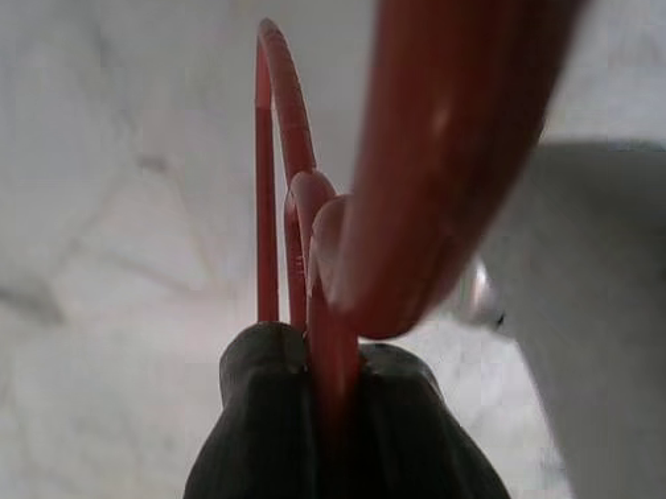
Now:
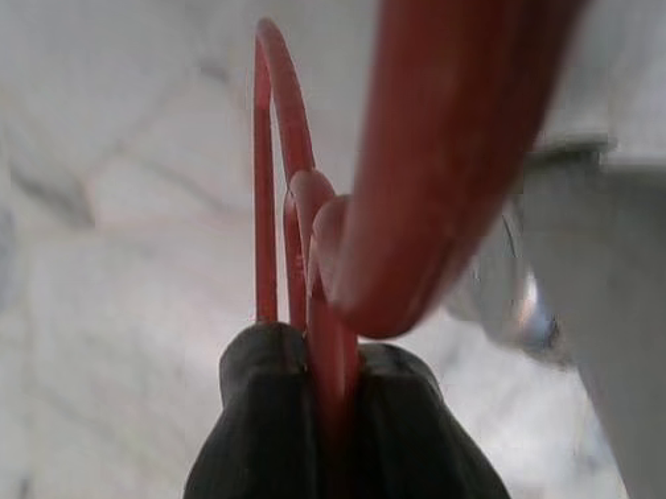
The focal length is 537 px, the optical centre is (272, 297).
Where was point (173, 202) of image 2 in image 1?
[135, 291]
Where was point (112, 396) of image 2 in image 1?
[110, 470]
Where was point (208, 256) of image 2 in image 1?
[177, 335]
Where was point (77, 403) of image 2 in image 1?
[78, 480]
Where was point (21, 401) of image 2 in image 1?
[26, 485]
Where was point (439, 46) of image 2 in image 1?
on the gripper
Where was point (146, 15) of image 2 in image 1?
[76, 120]
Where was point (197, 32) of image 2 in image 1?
[129, 130]
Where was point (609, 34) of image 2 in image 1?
hidden
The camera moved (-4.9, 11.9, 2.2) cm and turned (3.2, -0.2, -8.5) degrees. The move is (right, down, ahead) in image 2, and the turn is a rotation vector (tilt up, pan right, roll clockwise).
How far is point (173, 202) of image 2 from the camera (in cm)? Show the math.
Match in image 1: (135, 291)
Lens distortion: small
With the camera's turn undone = (135, 291) rotated by (-3.2, 0.2, 8.5) degrees = (137, 301)
Disparity in y = 301 - 202 = 99 px
Pixels from centre = 301 - 297 = 4 px
Depth = (focal length × move down - pixels from centre × move ahead) / disparity = (537 × 11.9 - 4 × 2.2) / 99 = (6390.3 - 8.8) / 99 = 6381.5 / 99 = 64.5 cm
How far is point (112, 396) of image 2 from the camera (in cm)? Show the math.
Match in image 1: (110, 470)
Lens distortion: small
With the camera's turn undone = (110, 470) rotated by (-3.2, 0.2, 8.5) degrees = (83, 477)
Disparity in y = 477 - 396 = 81 px
Pixels from centre = 477 - 297 = 180 px
Depth = (focal length × move down - pixels from centre × move ahead) / disparity = (537 × 11.9 - 180 × 2.2) / 81 = (6390.3 - 396) / 81 = 5994.3 / 81 = 74.0 cm
